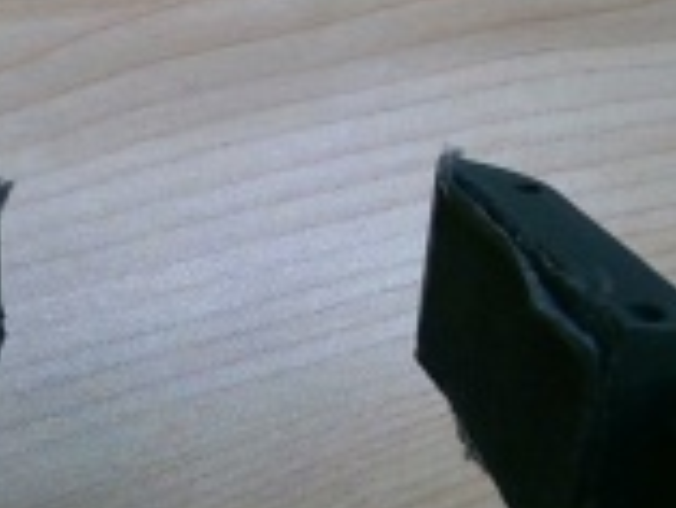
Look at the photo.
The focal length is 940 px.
Depth check: is the spot at (x=467, y=27) in front of the spot at (x=144, y=445) from the camera's point of view? -> no
The spot at (x=303, y=75) — depth? A rough figure will do. Don't use digits. -> one hundred eighty-nine millimetres
How far do you reckon the spot at (x=243, y=101) is from the spot at (x=510, y=92)? A rough figure will do. Don't use digits. -> sixty millimetres
Find out if the spot at (x=635, y=182) is farther than 400 millimetres from the camera -> no
Which one is farther, camera-wise: the spot at (x=510, y=92) or the spot at (x=49, y=161)? -> the spot at (x=510, y=92)
Work out how far the spot at (x=243, y=101) is from the camera's viewpoint. A rough figure will do. Don't use digits. -> one hundred eighty millimetres
distance from the spot at (x=49, y=161) to the spot at (x=467, y=27)? A rough figure will do. Don't use digits. -> one hundred one millimetres
